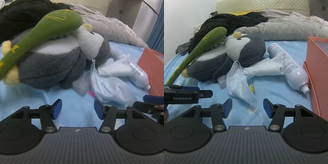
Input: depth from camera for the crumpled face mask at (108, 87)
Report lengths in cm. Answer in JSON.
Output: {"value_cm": 21.9}
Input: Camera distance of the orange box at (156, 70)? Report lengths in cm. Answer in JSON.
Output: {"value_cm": 24.4}
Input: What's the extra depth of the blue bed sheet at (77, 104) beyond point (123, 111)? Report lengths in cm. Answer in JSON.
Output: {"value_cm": 9.8}
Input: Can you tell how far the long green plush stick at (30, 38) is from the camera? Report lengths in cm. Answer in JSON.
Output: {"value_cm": 13.4}
